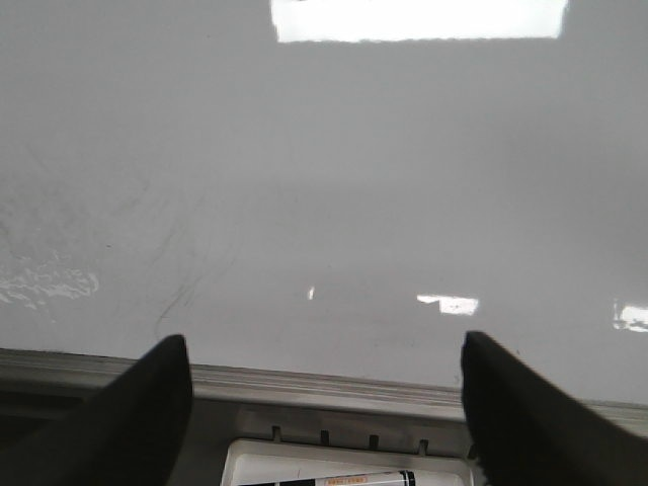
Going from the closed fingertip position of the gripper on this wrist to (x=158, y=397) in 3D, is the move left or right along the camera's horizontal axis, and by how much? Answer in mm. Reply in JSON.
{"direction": "left", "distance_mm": 33}

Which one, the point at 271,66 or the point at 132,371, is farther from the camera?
the point at 271,66

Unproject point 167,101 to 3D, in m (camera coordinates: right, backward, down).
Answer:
(-0.099, -0.309, -0.081)

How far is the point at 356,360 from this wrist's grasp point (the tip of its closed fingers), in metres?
0.181

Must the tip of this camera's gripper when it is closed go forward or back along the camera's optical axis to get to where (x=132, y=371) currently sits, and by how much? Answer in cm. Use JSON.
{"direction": "back", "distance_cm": 2.3}

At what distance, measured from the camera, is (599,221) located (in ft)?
0.921

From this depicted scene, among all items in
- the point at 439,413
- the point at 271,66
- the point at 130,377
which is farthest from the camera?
the point at 271,66

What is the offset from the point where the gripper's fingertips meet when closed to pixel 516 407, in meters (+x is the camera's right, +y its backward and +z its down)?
(0.033, 0.029, -0.001)

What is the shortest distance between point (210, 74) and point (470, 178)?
170mm

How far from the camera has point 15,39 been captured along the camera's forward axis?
31.9 centimetres

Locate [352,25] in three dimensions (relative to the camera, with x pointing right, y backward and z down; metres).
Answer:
(0.015, -0.299, -0.124)

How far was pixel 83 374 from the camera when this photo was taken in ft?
0.998

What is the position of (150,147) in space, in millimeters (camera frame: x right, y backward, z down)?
(-110, -309, -53)

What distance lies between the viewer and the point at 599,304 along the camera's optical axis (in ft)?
0.915

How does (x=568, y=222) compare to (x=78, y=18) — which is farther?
(x=78, y=18)

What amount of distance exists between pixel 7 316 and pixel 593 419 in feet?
1.112

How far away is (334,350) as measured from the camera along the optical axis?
29.3 cm

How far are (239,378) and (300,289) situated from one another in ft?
0.210

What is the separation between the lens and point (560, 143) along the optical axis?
28.4cm

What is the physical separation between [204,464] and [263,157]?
30.0 cm

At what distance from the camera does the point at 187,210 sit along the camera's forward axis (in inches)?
12.02

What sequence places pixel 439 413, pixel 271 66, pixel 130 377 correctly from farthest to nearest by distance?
pixel 271 66
pixel 439 413
pixel 130 377

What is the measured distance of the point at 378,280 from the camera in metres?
0.292

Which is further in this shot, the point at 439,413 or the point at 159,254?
the point at 159,254

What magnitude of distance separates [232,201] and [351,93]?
9.7 centimetres

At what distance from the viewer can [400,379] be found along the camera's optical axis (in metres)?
0.289

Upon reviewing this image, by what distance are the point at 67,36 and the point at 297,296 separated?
8.61 inches
